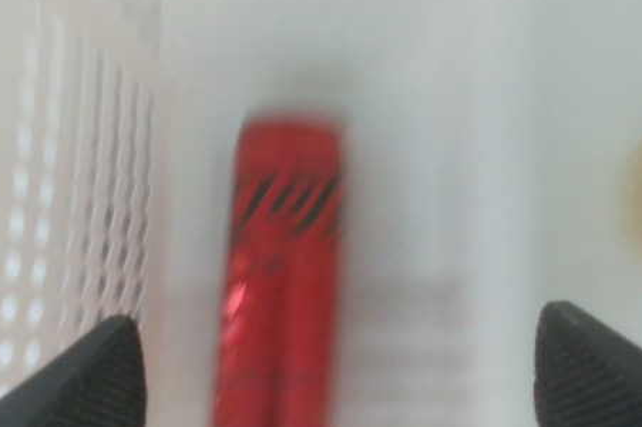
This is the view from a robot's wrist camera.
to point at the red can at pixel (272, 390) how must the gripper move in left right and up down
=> left 20 millimetres / down 77 millimetres
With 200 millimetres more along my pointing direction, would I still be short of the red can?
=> no
